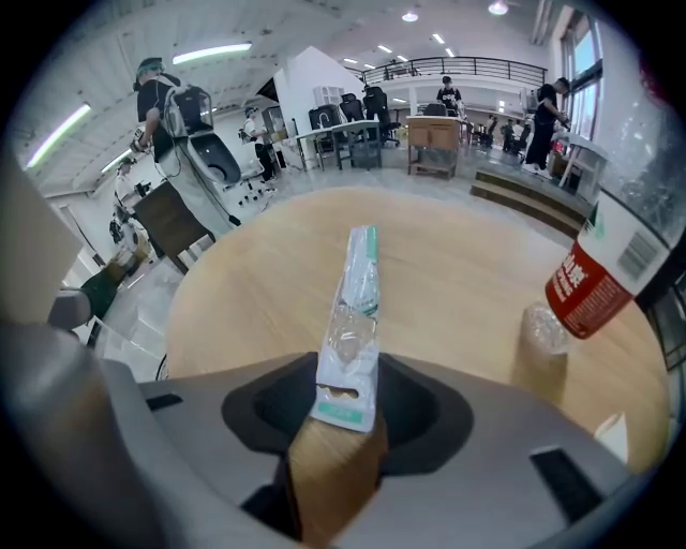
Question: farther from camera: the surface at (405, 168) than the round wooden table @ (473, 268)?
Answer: yes

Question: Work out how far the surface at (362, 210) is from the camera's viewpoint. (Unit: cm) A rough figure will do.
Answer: 28 centimetres

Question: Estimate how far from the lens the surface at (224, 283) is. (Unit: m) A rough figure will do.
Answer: 0.21 metres

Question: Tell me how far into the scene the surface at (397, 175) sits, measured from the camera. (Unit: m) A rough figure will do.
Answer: 1.97 metres

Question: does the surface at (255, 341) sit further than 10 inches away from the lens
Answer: no

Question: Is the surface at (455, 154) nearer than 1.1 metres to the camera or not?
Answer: no

